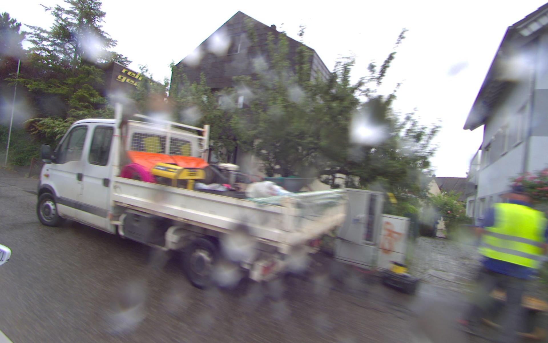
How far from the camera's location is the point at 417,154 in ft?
21.5

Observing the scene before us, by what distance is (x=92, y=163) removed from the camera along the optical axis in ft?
16.3

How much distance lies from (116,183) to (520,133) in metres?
12.9

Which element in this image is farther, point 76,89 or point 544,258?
point 76,89

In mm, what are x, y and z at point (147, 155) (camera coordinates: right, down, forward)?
(-2190, -397, 4823)

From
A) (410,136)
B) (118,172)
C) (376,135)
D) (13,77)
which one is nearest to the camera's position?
(118,172)

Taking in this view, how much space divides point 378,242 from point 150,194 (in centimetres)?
416

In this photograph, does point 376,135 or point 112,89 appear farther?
point 112,89

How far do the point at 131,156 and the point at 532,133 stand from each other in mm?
11065

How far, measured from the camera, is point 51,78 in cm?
1762

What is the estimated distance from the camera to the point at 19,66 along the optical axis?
17.1m

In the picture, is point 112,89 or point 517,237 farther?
point 112,89

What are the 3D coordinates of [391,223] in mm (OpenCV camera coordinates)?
(2213, 807, 5381)

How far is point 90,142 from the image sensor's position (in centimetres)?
489

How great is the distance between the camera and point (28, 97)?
17.3m

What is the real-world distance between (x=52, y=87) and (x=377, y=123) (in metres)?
18.3

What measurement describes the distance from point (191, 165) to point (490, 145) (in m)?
16.8

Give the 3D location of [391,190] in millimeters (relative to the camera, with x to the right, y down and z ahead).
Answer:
(2339, 222, 5688)

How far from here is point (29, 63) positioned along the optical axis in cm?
1734

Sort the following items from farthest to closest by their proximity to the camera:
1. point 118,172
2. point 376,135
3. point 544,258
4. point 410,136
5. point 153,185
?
point 410,136, point 376,135, point 118,172, point 153,185, point 544,258

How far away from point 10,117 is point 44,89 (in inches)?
189

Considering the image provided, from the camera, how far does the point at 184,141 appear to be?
557 centimetres

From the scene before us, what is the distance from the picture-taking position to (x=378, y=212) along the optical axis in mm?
5521
